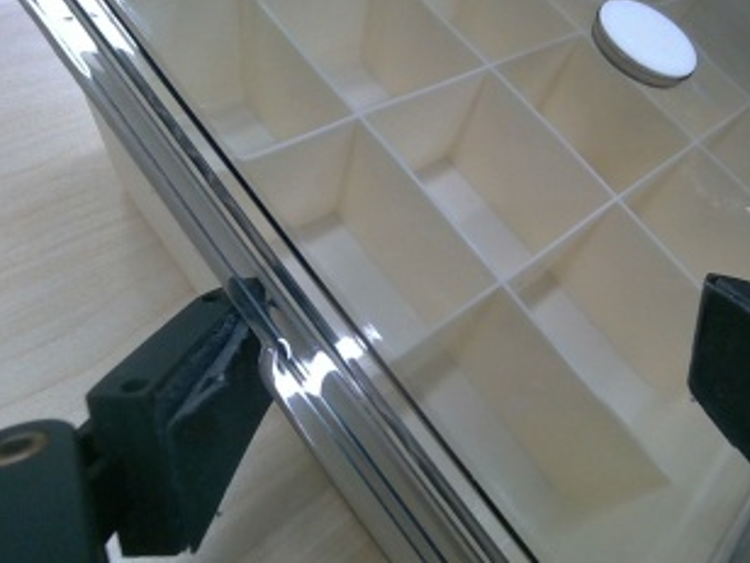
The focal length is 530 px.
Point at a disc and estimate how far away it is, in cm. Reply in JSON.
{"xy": [646, 40], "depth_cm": 16.0}
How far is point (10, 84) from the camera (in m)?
0.176
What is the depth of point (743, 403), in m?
0.082
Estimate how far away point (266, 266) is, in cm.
7.8
